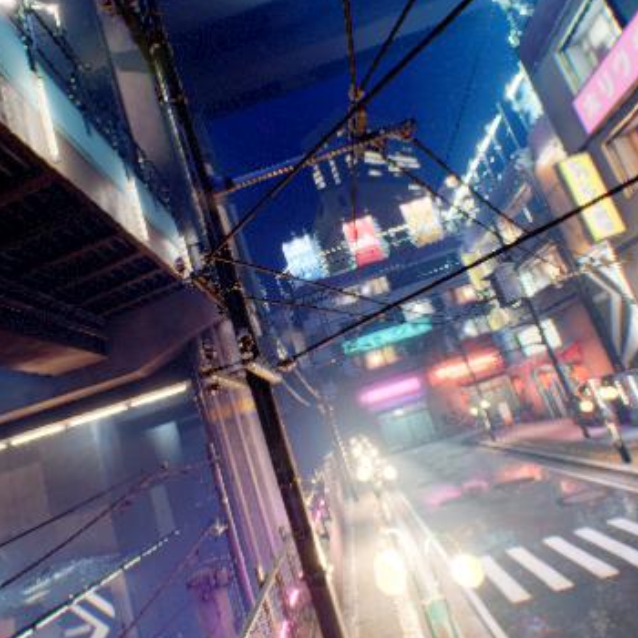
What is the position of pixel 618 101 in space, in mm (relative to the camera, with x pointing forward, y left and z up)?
(14649, -7137, 5320)

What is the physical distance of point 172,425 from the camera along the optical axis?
4316 cm

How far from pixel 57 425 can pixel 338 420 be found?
3309cm

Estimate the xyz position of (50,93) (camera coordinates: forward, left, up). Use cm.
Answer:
(1091, 543, 453)

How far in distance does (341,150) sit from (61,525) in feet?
94.5

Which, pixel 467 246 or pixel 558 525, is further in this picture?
pixel 467 246

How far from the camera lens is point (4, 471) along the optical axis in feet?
95.4

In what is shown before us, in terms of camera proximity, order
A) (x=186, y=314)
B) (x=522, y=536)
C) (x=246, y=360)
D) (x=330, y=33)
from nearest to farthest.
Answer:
1. (x=246, y=360)
2. (x=522, y=536)
3. (x=186, y=314)
4. (x=330, y=33)

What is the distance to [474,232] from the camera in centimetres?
3830

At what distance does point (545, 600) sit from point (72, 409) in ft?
53.5

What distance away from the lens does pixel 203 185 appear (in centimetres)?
588

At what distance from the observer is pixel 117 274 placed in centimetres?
1719

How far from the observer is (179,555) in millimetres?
36548

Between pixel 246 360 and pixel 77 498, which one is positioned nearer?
pixel 246 360

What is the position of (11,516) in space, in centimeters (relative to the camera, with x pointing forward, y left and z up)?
(2871, 1566, -996)

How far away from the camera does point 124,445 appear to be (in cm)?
3282

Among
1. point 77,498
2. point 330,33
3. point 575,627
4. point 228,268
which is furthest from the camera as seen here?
point 330,33

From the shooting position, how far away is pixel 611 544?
12439 millimetres

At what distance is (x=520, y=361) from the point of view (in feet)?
123

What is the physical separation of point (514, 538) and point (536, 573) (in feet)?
9.17

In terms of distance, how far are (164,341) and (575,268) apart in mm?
17635

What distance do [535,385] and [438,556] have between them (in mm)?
24863
